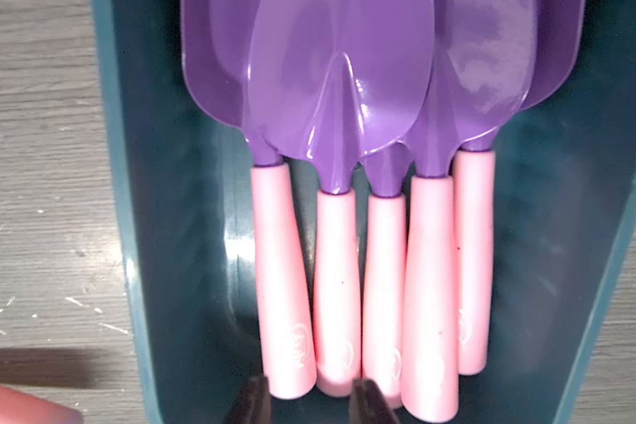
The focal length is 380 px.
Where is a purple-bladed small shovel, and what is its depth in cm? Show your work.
Position in the image: (343, 25)
Edges: (248, 94), (406, 129)
Size in pixels = sqrt((406 - 248)^2 + (129 - 94)^2) = 162 px
Actual size: about 6.0 cm
Distance from the camera = focal length * actual size / size in pixels = 380 * 6.0 / 162 = 14.1 cm
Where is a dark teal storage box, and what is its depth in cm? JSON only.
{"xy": [578, 149], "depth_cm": 14.5}
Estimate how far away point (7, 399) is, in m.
0.210
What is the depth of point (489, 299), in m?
0.179
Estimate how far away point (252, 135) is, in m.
0.156
